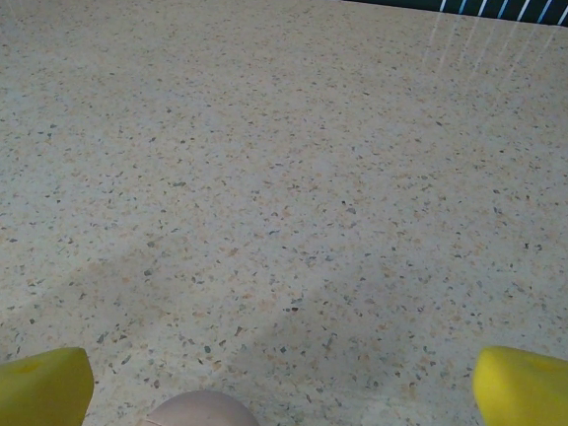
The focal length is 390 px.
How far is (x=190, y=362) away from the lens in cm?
16.2

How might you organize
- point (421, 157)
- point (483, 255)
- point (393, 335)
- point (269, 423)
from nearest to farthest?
point (269, 423), point (393, 335), point (483, 255), point (421, 157)

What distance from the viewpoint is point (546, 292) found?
19.0 centimetres

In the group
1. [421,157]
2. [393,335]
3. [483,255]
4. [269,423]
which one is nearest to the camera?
[269,423]

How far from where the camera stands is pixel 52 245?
0.650ft

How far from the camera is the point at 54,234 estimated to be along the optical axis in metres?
0.202

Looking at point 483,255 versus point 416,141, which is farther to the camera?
point 416,141

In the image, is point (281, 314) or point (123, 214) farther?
point (123, 214)

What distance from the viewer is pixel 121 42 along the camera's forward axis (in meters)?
0.334

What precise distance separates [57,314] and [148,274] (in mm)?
44

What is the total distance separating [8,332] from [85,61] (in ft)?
0.766

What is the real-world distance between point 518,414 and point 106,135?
260 millimetres

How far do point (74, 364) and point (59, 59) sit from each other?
312mm

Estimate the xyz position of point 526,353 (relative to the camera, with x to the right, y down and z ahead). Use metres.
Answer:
(0.053, 0.031, 0.084)

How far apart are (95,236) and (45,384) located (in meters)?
0.140

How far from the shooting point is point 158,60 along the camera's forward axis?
1.039 ft

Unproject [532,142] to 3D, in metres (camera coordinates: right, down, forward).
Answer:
(0.168, -0.048, 0.264)

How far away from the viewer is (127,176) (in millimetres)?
232

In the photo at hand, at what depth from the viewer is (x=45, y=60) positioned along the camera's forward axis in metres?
0.313

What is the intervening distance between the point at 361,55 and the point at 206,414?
0.980 ft

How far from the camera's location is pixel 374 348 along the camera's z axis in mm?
169

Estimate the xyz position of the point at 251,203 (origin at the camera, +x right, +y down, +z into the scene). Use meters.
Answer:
(-0.018, -0.005, 0.221)

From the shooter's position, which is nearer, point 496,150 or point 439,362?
point 439,362
